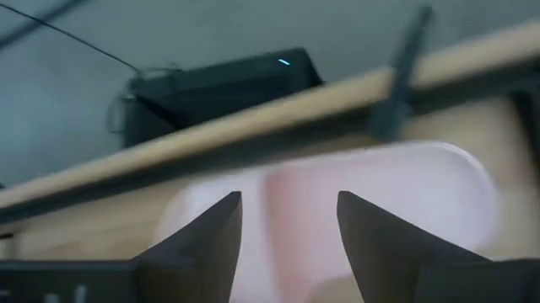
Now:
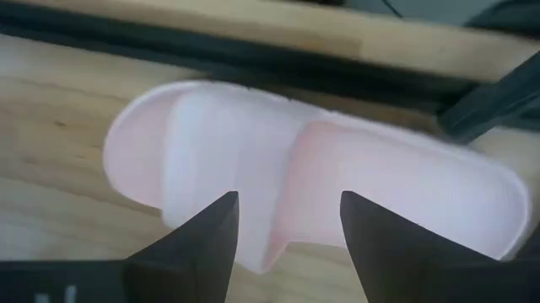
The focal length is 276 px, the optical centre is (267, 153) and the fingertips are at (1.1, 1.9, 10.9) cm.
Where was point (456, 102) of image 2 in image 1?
[366, 118]
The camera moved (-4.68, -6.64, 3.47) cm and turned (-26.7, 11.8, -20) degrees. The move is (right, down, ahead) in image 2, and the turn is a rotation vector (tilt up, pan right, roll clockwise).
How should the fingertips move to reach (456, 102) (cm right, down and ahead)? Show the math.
Match in image 1: (366, 118)
Lens distortion: small
Corrected for the turn = (366, 118) rotated by (26.7, -11.8, 20) degrees = (346, 10)
Shift in x = 346 − 456 = -110 px
Pixels from centre = 346 − 267 = 79 px
Depth = (focal length × move right − pixels from centre × move ahead) ÷ shift = (276 × (-4.68) − 79 × 3.47) ÷ (-110) = (-1291.68 − 274.13) ÷ (-110) = -1565.81 ÷ (-110) = 14.2 cm
Right of the camera ≈ 9.9 cm
Down from the camera ≈ -2.7 cm
From the fingertips = (right, down, depth) − fingertips = (9.9, -2.7, 14.2) − (1.1, 1.9, 10.9) = (8.8, -4.6, 3.3) cm
Would the fingertips close on that exact spot? no
